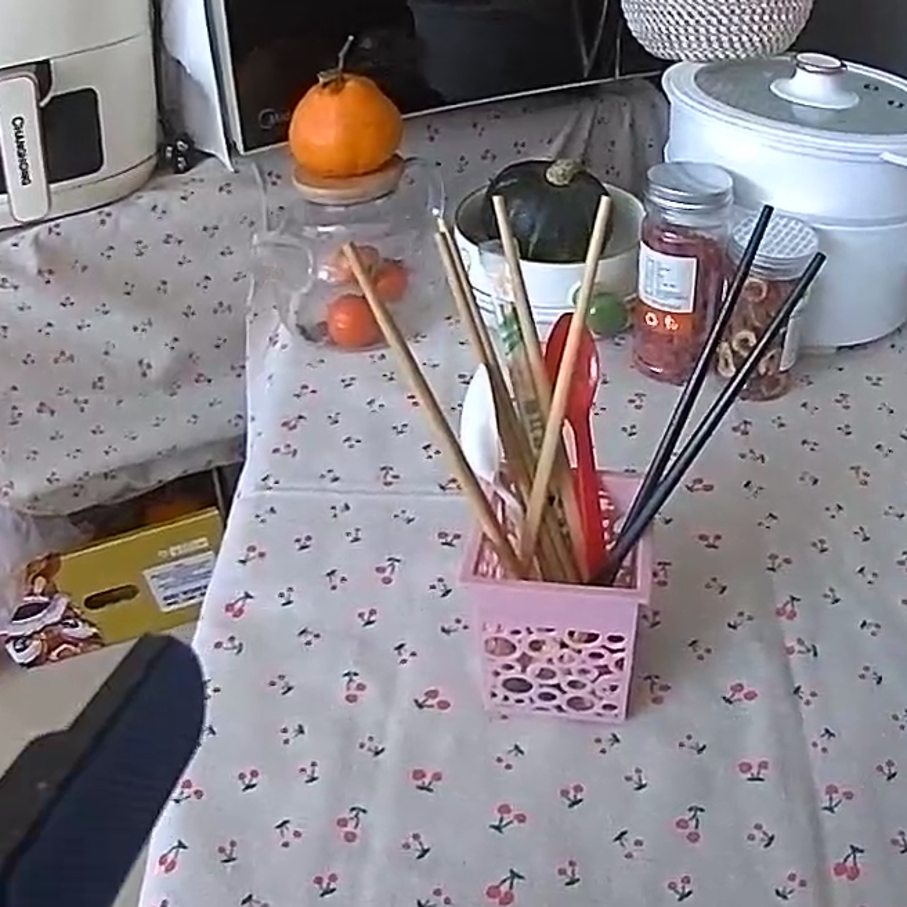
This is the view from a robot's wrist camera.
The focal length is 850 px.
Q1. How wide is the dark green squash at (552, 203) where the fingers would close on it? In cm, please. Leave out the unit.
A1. 6.9

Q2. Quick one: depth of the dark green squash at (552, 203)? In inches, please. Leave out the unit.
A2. 23.8

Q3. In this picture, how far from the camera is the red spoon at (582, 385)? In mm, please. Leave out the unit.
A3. 378

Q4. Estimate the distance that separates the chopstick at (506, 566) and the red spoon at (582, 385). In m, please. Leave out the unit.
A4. 0.086

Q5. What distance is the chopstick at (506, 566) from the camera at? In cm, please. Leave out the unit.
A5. 36.1

